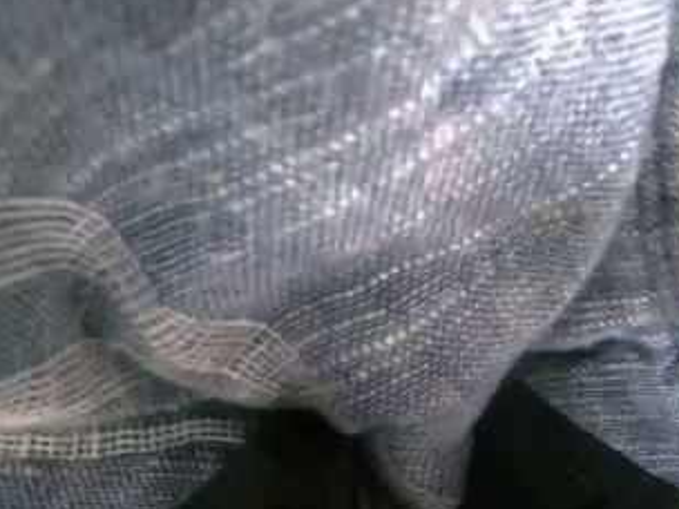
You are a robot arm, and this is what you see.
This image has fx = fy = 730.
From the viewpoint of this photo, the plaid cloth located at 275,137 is 7.6 cm away.
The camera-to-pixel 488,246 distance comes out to 8.2 cm.
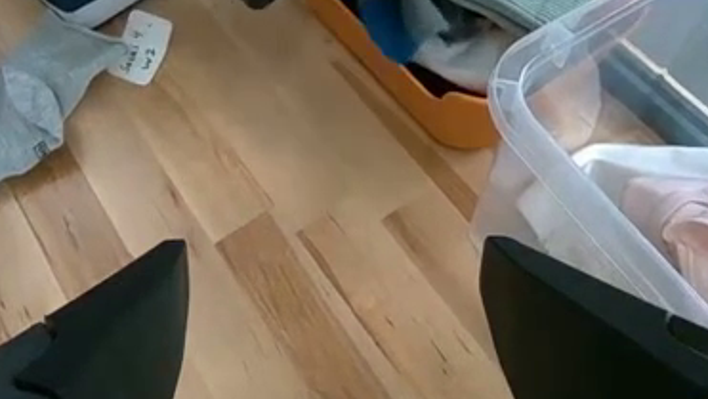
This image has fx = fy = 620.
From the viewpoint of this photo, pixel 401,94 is 39.2 cm away.
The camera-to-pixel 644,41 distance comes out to 30.7 cm.
